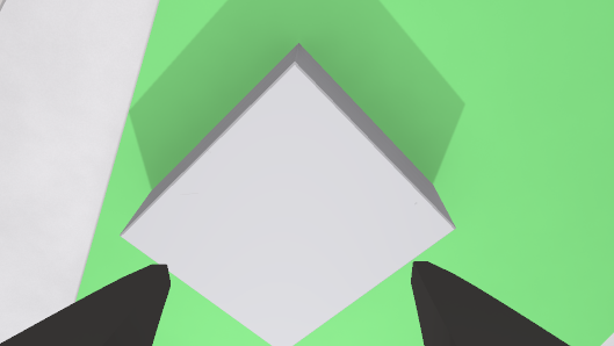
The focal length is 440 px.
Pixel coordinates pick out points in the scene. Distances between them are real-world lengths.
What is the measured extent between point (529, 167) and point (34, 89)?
0.839 feet

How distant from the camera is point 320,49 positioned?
0.206 metres

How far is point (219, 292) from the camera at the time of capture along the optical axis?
213 millimetres

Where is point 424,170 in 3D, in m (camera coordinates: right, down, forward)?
(0.063, -0.002, 0.232)

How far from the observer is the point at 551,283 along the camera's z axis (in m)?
0.264

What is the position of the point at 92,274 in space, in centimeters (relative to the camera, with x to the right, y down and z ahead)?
(-12.8, 6.1, 26.6)

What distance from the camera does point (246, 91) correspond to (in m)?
0.216

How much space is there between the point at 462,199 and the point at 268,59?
0.128 metres

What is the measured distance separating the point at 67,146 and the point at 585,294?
1.023ft

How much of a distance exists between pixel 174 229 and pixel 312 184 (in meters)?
0.066

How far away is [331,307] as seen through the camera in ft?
0.710

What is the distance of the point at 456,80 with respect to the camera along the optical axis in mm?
211

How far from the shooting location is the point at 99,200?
24.7cm

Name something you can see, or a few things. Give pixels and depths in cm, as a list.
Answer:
- box (290, 207): 19.2 cm

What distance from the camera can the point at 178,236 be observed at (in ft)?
0.656
